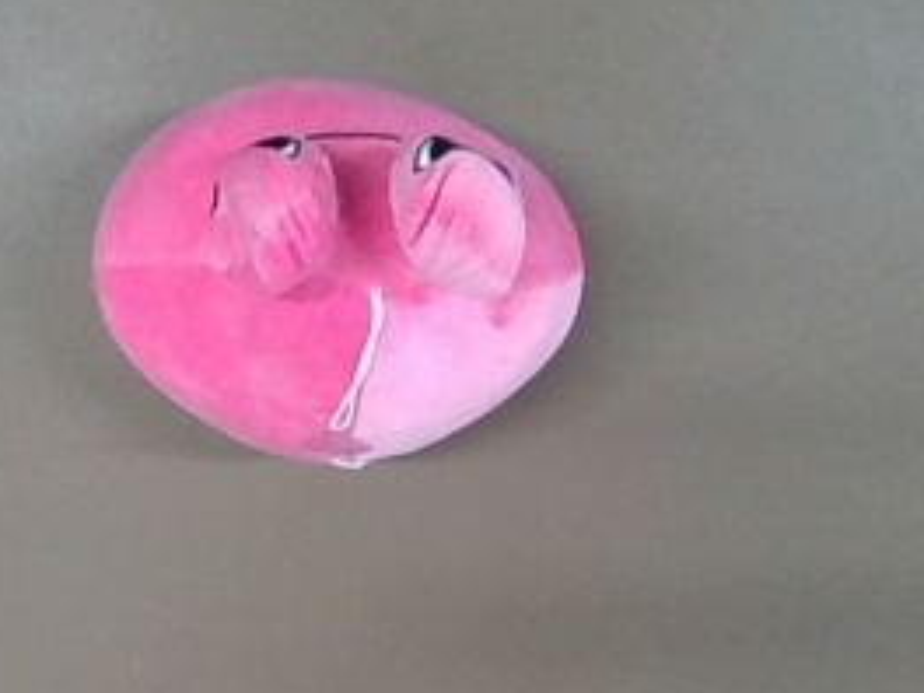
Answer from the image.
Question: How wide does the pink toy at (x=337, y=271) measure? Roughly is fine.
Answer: 175 millimetres

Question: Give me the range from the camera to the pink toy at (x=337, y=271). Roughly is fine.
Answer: 472 millimetres

